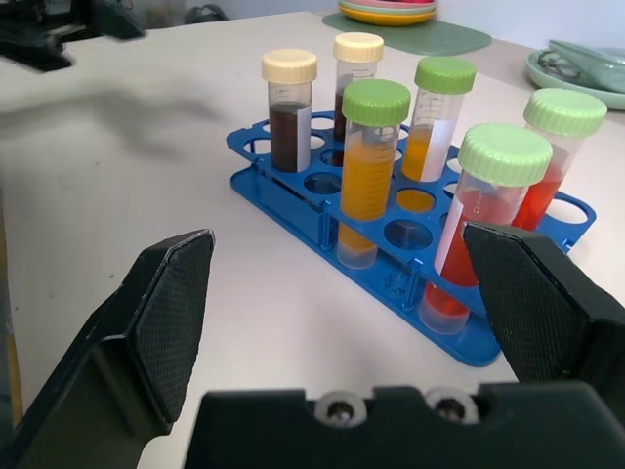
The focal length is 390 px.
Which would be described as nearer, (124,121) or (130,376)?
(130,376)

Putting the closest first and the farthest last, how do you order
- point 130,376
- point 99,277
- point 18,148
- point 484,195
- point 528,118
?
point 130,376, point 484,195, point 528,118, point 99,277, point 18,148

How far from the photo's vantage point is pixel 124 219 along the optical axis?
0.962 ft

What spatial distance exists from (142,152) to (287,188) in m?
0.182

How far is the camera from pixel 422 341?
219 millimetres

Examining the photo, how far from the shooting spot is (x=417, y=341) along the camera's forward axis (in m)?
0.219

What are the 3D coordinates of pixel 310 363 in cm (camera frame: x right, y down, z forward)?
(-0.2, 7.0, 20.7)

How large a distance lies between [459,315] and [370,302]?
0.180 ft

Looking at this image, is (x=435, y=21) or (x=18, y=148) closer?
(x=18, y=148)

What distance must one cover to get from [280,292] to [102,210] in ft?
0.549

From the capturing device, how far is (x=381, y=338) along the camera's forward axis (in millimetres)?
220

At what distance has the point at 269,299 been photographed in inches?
9.43

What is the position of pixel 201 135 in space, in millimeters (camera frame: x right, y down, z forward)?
(-115, -101, 392)

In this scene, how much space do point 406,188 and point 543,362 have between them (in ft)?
0.645

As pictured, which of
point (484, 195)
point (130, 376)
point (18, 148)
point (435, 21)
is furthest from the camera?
point (435, 21)

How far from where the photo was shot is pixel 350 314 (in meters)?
0.232

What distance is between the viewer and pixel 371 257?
0.822 ft

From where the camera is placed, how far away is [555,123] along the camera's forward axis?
184mm

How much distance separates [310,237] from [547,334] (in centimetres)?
20.9

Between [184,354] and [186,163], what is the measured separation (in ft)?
0.995

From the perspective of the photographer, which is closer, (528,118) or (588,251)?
(528,118)

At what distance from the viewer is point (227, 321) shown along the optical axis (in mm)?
226

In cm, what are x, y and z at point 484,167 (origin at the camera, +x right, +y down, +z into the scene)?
(6.7, -2.6, 15.1)
